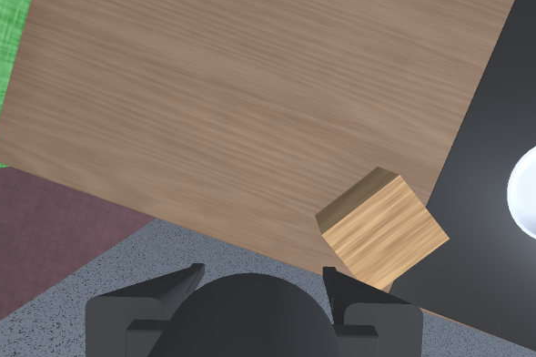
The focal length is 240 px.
finger-to-spot at pixel (x=159, y=146) gap:
15.3 centimetres.
distance, fingertips to the spot at pixel (x=156, y=181):
14.4 centimetres.
the block at (x=379, y=228) forward offset from the gripper tips along the gripper's axis:
4.0 centimetres.
required lateral move for the block at (x=379, y=228):
Right.
